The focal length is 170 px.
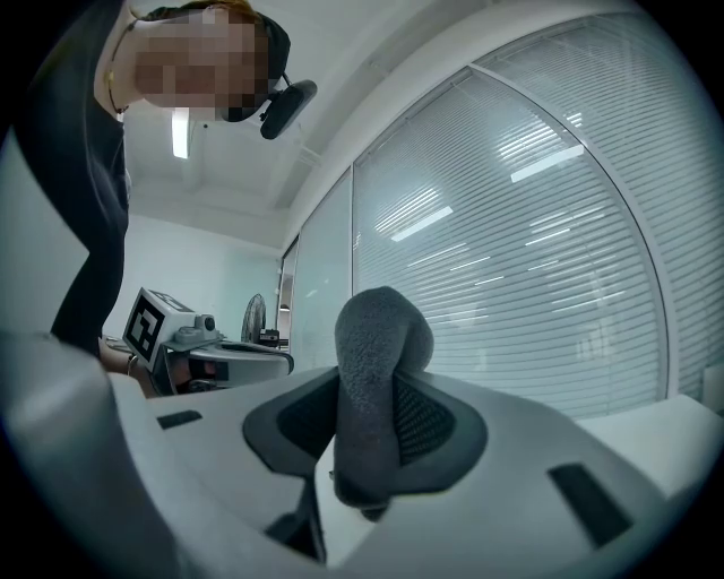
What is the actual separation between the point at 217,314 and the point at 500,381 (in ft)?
8.777

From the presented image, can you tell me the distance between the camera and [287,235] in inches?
94.32

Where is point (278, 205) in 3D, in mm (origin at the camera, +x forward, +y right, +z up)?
(2657, -1606, 1438)

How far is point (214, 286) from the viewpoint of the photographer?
177.8cm

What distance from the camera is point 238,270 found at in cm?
202.7

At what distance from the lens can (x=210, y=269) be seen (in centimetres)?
177.9

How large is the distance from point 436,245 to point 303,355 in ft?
3.917

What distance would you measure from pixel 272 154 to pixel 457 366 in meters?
2.947

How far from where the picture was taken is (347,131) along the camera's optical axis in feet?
4.591

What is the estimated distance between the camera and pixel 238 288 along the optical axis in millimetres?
1984

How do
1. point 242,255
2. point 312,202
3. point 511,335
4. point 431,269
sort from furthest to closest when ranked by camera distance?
point 242,255, point 312,202, point 431,269, point 511,335

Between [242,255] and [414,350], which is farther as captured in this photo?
[242,255]

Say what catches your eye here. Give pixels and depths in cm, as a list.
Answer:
- cloth (380,372): 8.9 cm

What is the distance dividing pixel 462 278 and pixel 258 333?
1.458m

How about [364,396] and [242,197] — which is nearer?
[364,396]

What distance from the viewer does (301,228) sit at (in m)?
1.856

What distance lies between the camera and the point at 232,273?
6.442 feet

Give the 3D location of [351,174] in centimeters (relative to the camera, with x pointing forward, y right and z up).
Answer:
(112.3, -13.1, 82.3)
